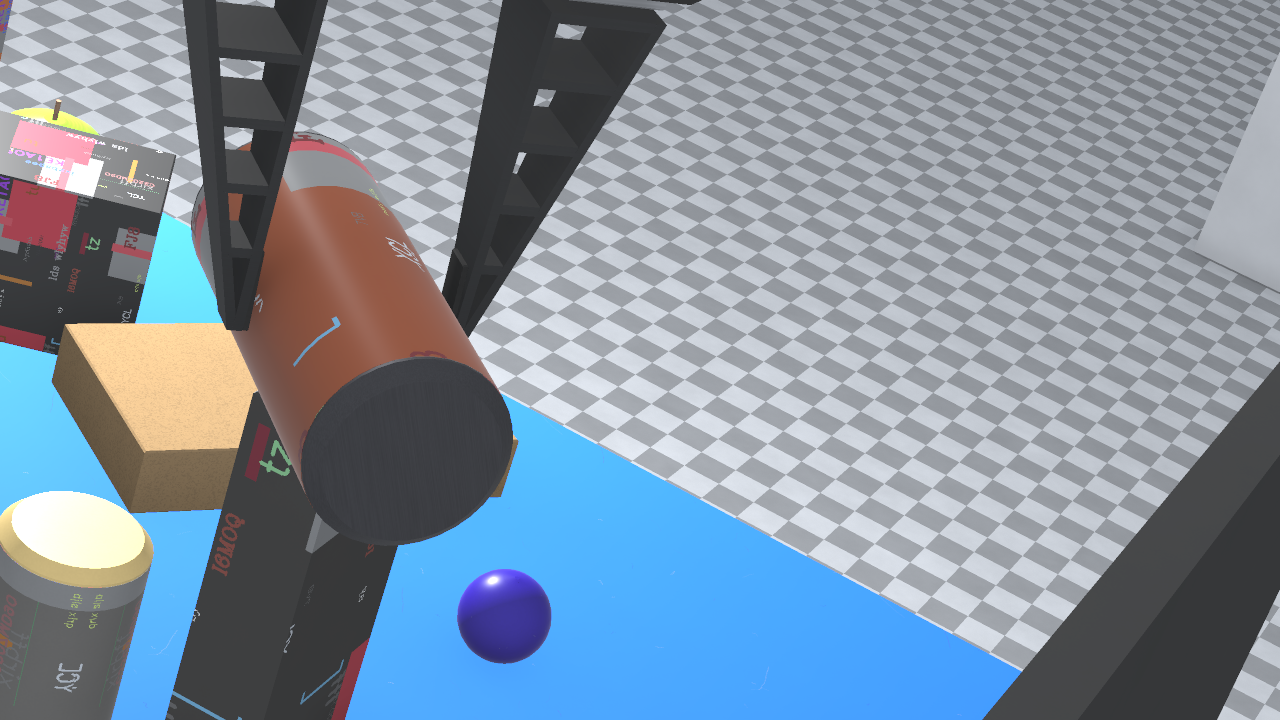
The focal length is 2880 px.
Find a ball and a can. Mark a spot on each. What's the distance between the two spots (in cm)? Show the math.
Ball: at (504, 616), depth ≈ 119.2 cm
Can: at (364, 358), depth ≈ 68.7 cm
Offset in the image plane ≈ 10.7 cm
Depth offset = 119.2 - 68.7 = 50.5 cm
Total distance = √(offset in the image plane² + depth offset²) = √(10.7² + 50.5²) = 51.6 cm
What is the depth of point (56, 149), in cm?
131.7
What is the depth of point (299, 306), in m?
0.715
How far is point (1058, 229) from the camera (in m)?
3.604
